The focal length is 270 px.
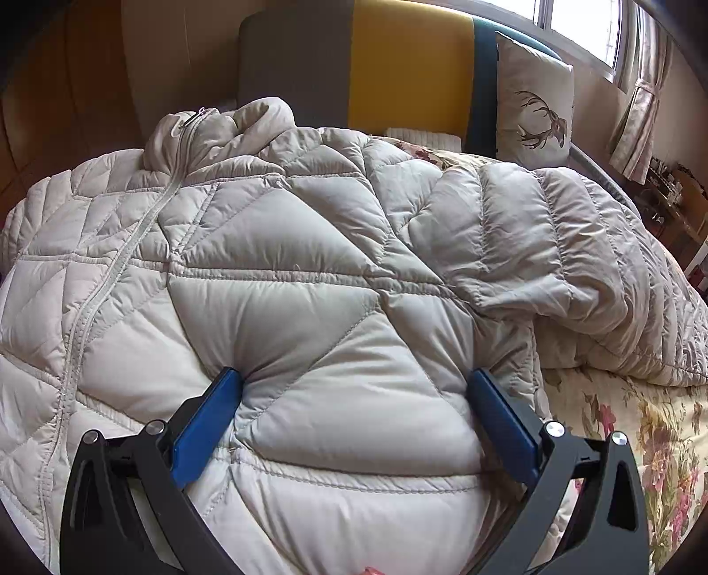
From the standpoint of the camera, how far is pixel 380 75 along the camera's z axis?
629 mm

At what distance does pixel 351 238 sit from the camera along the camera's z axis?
14.5 cm

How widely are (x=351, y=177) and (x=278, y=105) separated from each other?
13.7 centimetres

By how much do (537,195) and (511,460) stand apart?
0.163 meters

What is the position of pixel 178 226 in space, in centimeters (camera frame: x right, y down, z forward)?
(-11.4, -4.6, 14.8)

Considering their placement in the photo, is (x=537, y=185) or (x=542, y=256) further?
(x=537, y=185)

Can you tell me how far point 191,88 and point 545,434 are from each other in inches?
60.20

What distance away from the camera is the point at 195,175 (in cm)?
18.8

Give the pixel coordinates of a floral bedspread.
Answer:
[670, 457]

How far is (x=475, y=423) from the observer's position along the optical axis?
0.324 feet

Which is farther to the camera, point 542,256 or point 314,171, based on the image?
point 314,171

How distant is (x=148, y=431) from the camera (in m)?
0.060

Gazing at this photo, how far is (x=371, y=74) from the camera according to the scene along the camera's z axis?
630 millimetres

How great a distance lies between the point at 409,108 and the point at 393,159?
0.716m

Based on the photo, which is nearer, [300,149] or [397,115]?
[300,149]

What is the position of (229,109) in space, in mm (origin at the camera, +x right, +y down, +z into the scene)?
(-403, -612, 668)

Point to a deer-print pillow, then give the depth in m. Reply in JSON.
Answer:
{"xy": [536, 102], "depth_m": 0.513}

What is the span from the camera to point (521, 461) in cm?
6.2

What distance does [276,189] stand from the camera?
173 millimetres
